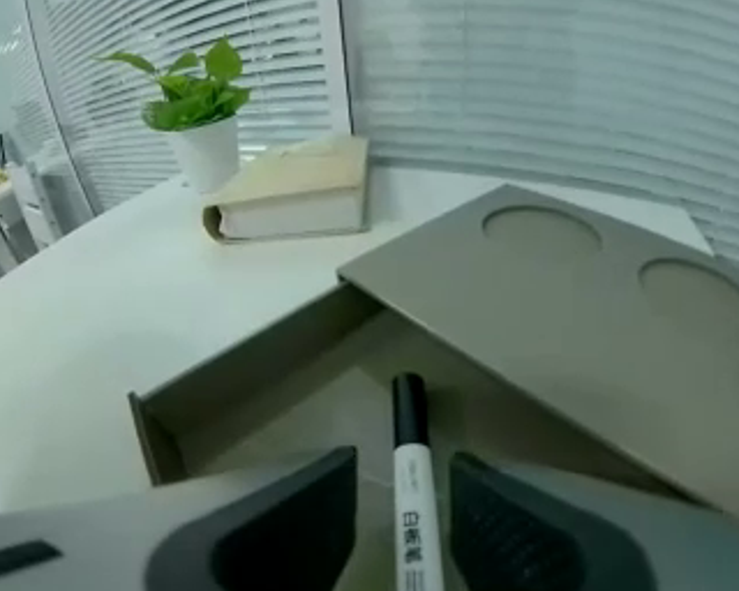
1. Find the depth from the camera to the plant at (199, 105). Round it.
Close to 16 inches.
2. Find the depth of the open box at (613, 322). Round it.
Close to 5 inches.
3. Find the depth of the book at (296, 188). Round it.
Close to 12 inches.
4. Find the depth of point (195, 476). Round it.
Close to 6 inches.
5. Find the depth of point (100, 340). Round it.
Close to 10 inches.
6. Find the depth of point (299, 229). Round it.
Close to 13 inches.
